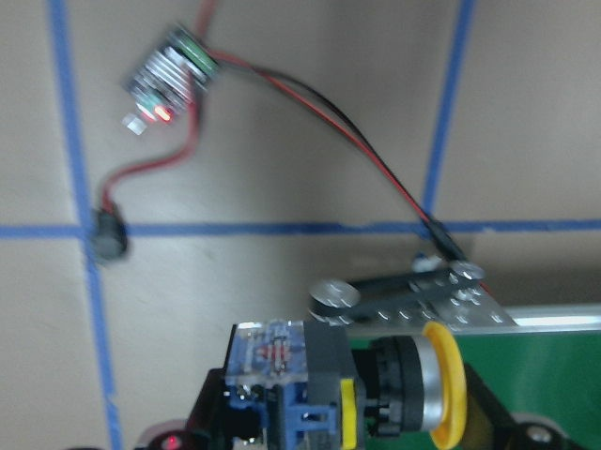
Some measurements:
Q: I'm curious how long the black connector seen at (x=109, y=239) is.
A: about 3.6 centimetres
